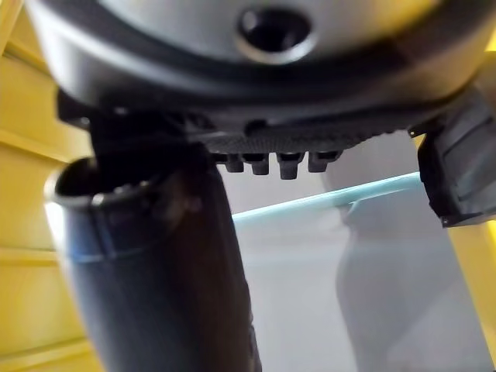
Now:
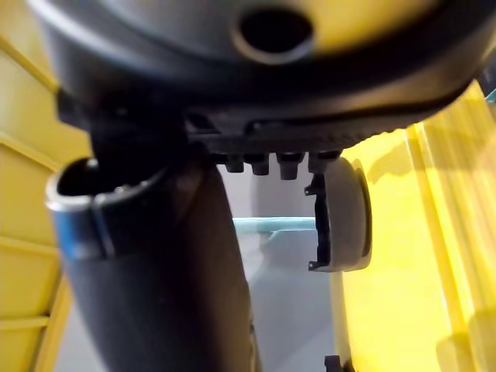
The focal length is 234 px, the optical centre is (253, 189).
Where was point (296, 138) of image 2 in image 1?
on the gripper
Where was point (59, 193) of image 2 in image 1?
on the gripper
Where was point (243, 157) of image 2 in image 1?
on the gripper
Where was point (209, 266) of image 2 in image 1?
on the gripper
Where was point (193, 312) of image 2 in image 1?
on the gripper
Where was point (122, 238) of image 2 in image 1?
on the gripper
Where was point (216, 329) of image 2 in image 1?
on the gripper
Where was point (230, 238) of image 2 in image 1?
on the gripper
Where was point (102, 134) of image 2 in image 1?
on the gripper
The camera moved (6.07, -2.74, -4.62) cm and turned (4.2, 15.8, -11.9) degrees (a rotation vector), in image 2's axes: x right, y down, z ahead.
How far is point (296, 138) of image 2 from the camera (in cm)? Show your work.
Match in image 1: it moves with the camera, so can't triangulate
Estimated depth ≈ 6.9 cm
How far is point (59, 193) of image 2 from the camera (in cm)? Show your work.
Match in image 1: it moves with the camera, so can't triangulate
Estimated depth ≈ 5.6 cm
